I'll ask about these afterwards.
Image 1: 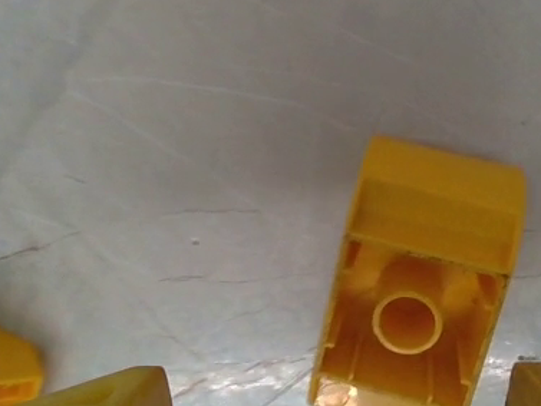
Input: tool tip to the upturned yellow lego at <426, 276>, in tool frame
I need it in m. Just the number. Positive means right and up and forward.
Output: [+0.018, +0.007, +0.024]
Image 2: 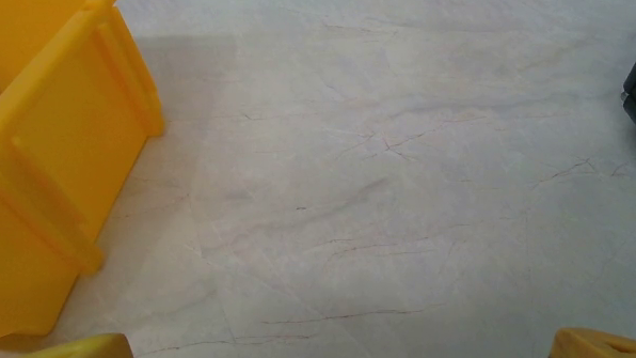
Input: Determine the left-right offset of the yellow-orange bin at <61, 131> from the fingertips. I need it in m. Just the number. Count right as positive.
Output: -0.111
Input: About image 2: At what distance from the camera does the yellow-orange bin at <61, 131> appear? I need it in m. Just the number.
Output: 0.167
